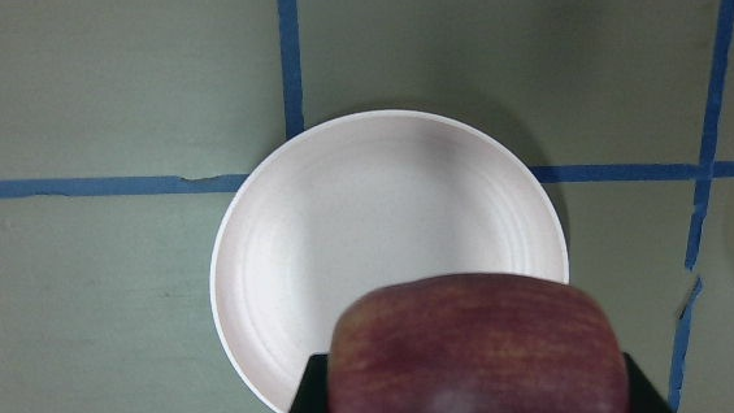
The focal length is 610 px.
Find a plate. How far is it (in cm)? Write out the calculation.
Location: (379, 198)
Edge pixels: (214, 311), (522, 165)
Size in the image = √((522 − 214)² + (311 − 165)²) = 341 px
Real size ≈ 18.4 cm
Distance from the camera = focal length × real size ÷ size in the image = 610 × 18.4 ÷ 341 = 32.9 cm
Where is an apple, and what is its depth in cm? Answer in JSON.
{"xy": [481, 398], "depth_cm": 11.7}
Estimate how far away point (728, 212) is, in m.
0.38
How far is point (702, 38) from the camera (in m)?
0.34
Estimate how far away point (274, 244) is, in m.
0.34
